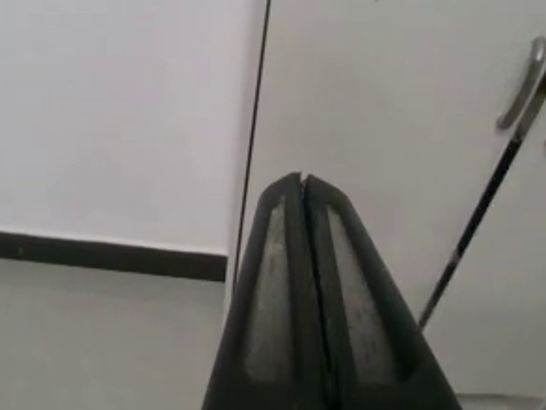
how far apart the spot at pixel [319, 2] and the spot at pixel [155, 94]
I need it in mm. Number only. Answer: 437
Of the spot at pixel [438, 135] and the spot at pixel [319, 2], which sits deeper in the scene? Answer: spot at pixel [438, 135]
At what distance from the camera does the spot at pixel [99, 131] appear? I need it in mm. Number only. Answer: 898
Report the point-to-point distance between the spot at pixel [99, 131] and the spot at pixel [418, 142]. I need it in mm. Number only. Answer: 516
Work out whether the spot at pixel [487, 181] or the spot at pixel [155, 94] is the more distant one. Answer: spot at pixel [155, 94]
For the log: distance between the spot at pixel [438, 135] and the spot at pixel [192, 293]? I need it in mm. Number only. Answer: 654
